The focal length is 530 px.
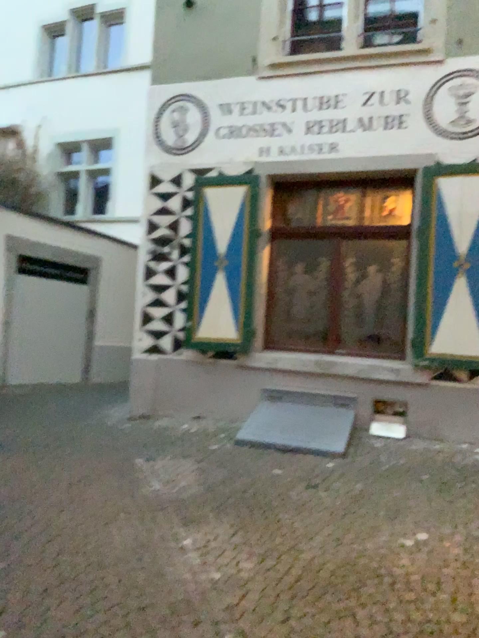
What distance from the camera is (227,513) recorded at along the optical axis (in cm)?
342

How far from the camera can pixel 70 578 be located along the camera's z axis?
2.47 meters

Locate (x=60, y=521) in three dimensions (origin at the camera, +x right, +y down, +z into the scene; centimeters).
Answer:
(-103, 121, 309)

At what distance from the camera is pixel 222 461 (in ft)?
14.7

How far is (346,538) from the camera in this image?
3.06 meters

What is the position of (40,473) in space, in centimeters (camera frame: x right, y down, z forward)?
(-143, 116, 384)

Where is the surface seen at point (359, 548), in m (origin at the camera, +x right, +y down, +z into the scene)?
(0.66, 1.30, 2.94)

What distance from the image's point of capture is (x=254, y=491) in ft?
12.5

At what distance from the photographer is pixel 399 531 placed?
3.15 meters

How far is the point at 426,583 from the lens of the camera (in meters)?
2.57

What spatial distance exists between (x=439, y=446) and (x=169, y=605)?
129 inches

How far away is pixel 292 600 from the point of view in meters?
2.42

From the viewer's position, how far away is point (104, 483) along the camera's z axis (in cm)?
382

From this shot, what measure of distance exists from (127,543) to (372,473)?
2083mm
